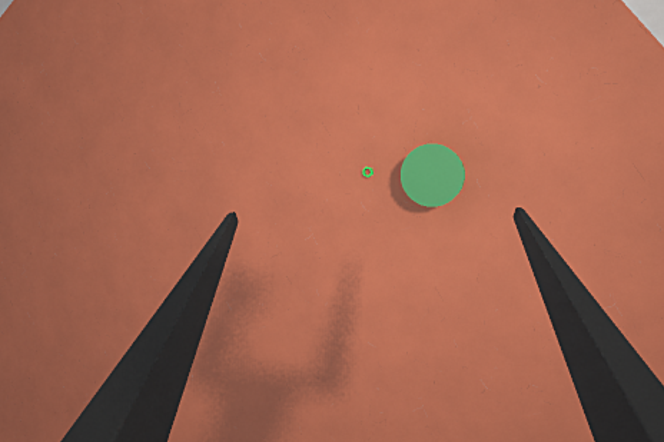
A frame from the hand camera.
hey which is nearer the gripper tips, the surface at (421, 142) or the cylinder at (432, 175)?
the cylinder at (432, 175)

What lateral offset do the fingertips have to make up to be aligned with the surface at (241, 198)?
left 150 mm

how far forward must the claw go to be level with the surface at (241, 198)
approximately 215 mm

